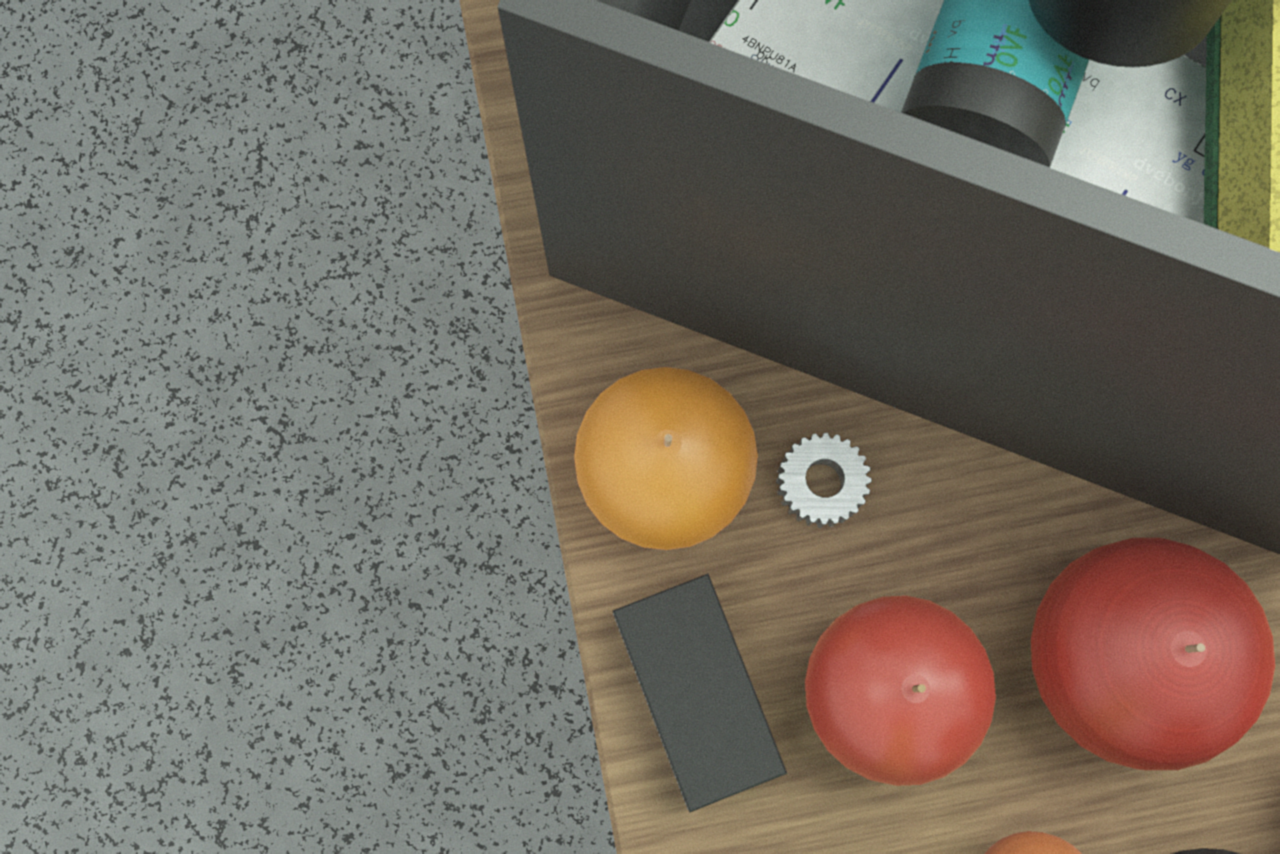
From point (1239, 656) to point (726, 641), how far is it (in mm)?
167

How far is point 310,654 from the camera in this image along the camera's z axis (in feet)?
4.637

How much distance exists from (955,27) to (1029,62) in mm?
26

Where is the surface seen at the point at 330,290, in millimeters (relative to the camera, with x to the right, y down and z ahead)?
(-311, -137, 1481)

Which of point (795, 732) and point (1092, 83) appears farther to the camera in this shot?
point (795, 732)

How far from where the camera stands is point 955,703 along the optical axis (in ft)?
1.566

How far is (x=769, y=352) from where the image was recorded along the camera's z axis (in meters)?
0.547

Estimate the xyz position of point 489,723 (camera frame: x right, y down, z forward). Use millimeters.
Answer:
(-143, 282, 1402)

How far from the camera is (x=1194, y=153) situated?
0.482 m

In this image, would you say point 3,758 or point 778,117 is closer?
point 778,117

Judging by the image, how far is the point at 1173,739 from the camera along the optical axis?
47.0 centimetres

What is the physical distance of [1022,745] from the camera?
53.1cm

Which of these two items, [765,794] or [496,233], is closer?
[765,794]

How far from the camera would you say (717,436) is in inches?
19.48

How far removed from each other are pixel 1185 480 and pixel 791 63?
0.195 metres

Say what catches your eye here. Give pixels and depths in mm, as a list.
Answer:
- gear [834, 459]: 536 mm

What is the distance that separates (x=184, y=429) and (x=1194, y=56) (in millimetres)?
1110

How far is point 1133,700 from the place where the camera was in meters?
0.468
